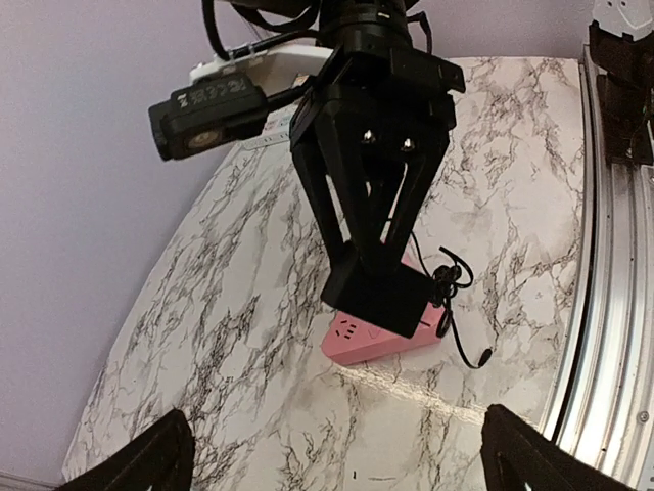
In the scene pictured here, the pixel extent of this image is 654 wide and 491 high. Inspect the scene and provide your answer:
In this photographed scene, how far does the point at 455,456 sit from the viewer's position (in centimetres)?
26.7

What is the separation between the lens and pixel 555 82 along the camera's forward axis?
0.44 metres

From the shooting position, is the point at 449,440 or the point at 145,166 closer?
the point at 449,440

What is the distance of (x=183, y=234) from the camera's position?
0.66m

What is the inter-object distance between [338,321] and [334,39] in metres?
0.28

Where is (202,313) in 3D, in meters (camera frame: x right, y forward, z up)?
(-0.206, 0.513, -0.096)

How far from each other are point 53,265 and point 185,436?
61.9 centimetres

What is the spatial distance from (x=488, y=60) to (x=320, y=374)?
60.3cm

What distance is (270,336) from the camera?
0.43 meters

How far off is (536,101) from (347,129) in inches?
18.08

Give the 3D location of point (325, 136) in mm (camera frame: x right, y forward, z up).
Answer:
(-4, 148, 52)

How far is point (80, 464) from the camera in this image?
0.47m

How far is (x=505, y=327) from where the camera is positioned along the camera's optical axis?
1.014 feet

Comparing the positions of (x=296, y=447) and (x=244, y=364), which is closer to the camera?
(x=296, y=447)

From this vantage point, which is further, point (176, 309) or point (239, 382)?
point (176, 309)

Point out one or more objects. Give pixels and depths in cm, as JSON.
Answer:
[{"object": "pink power strip", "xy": [353, 343], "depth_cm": 33.8}, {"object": "black plug", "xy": [379, 303], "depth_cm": 16.7}]

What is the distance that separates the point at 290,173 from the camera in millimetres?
594

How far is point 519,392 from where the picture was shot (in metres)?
0.27
